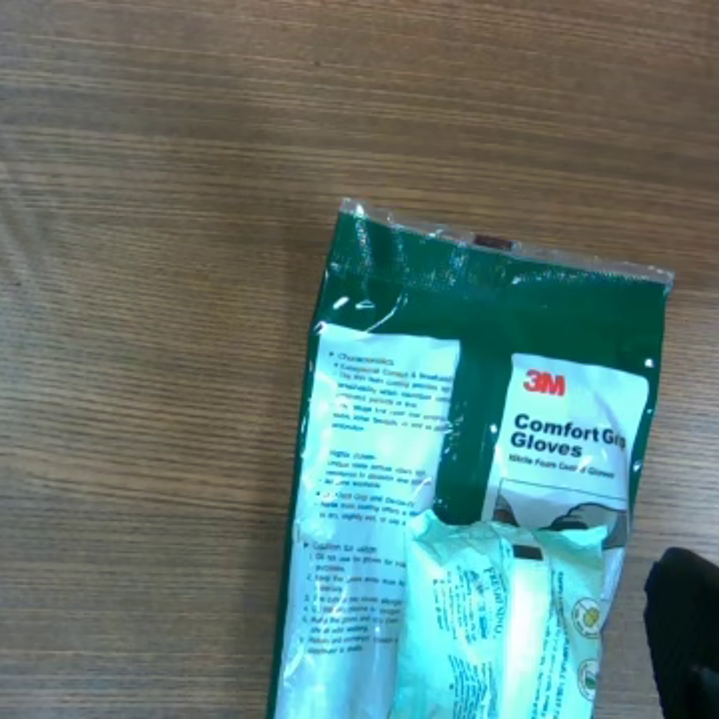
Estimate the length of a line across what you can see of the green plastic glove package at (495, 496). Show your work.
Real size ≈ 12.6 cm
Edge pixels: (299, 456), (628, 523)
Size in pixels = √((628 − 299)² + (523 − 456)²) = 336 px
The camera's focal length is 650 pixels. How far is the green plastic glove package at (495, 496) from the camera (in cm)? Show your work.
Distance from the camera = focal length × real size / size in pixels = 650 × 12.6 / 336 = 24.4 cm
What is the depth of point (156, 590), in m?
0.236
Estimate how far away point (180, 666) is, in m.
0.236
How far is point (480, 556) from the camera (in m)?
0.210
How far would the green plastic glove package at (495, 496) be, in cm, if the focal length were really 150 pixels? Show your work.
Distance from the camera = focal length × real size / size in pixels = 150 × 12.6 / 336 = 5.6 cm
